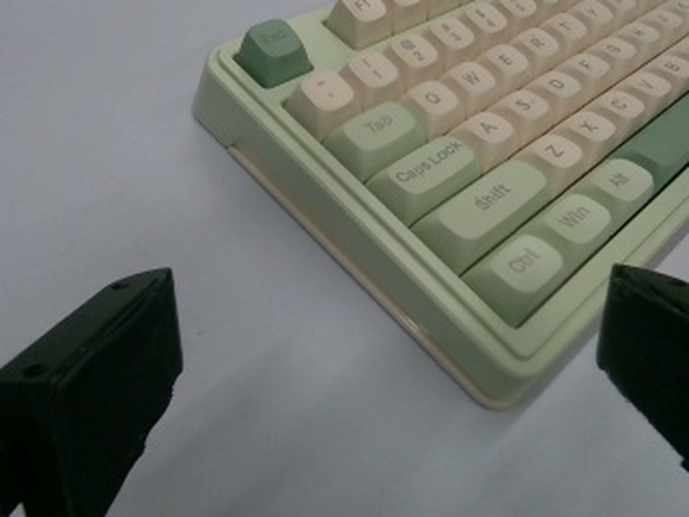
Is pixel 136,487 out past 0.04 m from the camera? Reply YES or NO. YES
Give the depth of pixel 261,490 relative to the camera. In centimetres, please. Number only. 10.9
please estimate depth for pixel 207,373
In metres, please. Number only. 0.124
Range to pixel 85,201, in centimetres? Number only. 15.4
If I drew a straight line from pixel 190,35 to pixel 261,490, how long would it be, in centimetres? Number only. 19.4
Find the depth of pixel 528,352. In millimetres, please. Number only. 111
